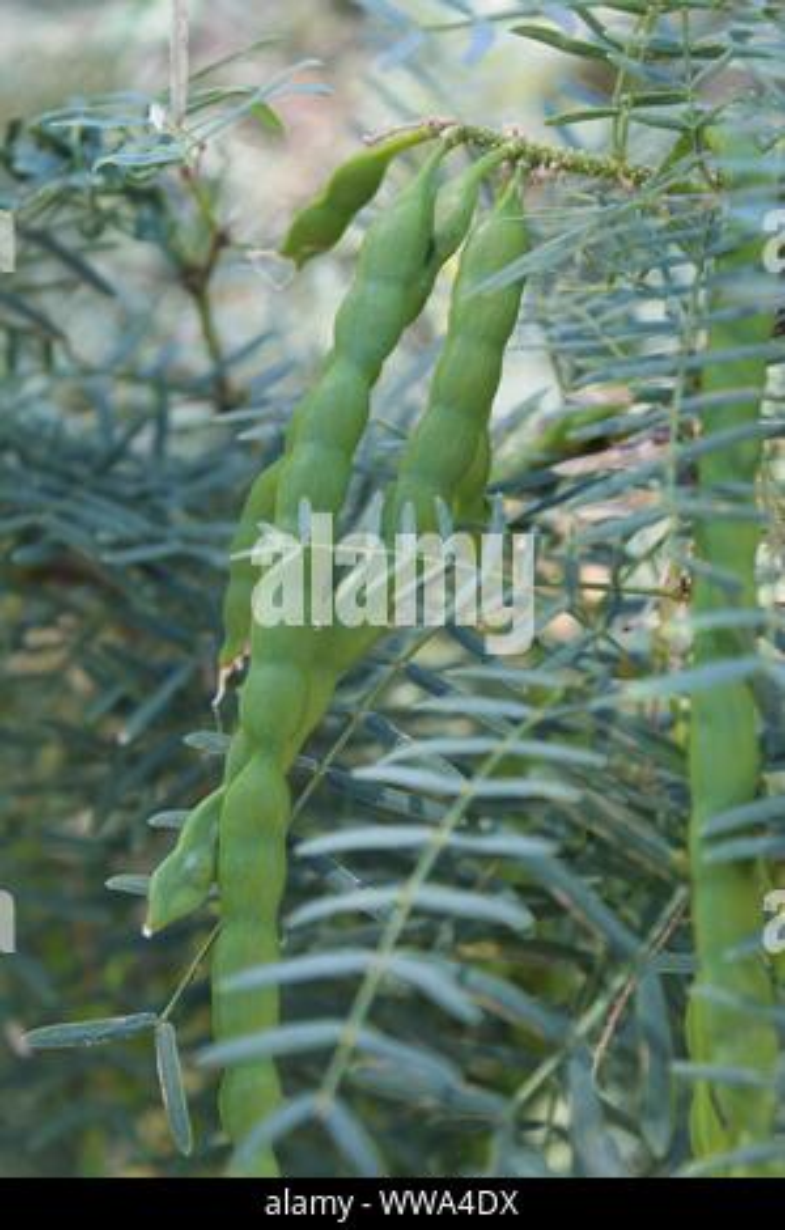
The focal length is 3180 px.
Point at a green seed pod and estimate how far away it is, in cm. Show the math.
Position in the image: (307, 652)
Edges: (252, 1171), (440, 150)
Size in pixels = √((440 − 252)² + (1171 − 150)²) = 1038 px
Physical size ≈ 15.9 cm
Distance from the camera = focal length × physical size ÷ size in pixels = 3180 × 15.9 ÷ 1038 = 48.7 cm
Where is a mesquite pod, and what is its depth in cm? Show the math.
Position in the image: (265, 488)
Edges: (218, 660), (501, 147)
Size in pixels = √((501 − 218)² + (660 − 147)²) = 586 px
Physical size ≈ 9.1 cm
Distance from the camera = focal length × physical size ÷ size in pixels = 3180 × 9.1 ÷ 586 = 49.4 cm
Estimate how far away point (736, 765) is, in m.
0.44
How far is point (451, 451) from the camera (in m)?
0.49
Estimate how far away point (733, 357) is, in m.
0.46
